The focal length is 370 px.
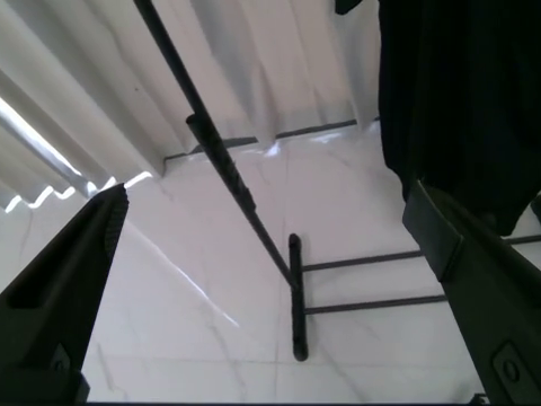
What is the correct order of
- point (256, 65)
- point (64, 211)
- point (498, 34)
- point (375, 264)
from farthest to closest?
point (64, 211) > point (256, 65) > point (375, 264) > point (498, 34)

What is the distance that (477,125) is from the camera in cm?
58.6

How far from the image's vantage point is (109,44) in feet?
4.147

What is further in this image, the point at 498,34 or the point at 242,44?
the point at 242,44

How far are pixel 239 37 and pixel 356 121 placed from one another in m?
0.542

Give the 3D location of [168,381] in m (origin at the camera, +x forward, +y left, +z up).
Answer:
(1.115, 0.320, -0.561)

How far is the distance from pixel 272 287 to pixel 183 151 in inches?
31.81

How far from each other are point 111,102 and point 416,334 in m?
1.328

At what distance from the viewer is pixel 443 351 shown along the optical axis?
99.0 centimetres

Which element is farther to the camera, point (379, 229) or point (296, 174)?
point (296, 174)

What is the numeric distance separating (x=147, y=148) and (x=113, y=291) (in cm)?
63.1

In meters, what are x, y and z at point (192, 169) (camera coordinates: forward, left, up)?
(1.644, 0.358, 0.152)

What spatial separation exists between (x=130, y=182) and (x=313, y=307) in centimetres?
104.6

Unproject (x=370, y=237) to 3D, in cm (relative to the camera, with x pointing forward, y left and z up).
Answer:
(123.2, -32.4, -11.3)

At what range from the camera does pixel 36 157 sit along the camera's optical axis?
5.137 feet

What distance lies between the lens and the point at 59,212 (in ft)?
5.585

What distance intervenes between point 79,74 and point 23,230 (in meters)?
0.916

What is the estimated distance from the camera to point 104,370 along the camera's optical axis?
1.188 metres

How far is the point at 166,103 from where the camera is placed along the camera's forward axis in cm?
149.8

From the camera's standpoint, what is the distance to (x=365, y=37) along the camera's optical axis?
1246 millimetres

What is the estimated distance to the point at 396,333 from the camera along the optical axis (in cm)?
104.5

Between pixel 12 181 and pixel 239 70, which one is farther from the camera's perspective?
pixel 12 181

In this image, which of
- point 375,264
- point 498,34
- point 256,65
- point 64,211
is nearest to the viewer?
point 498,34
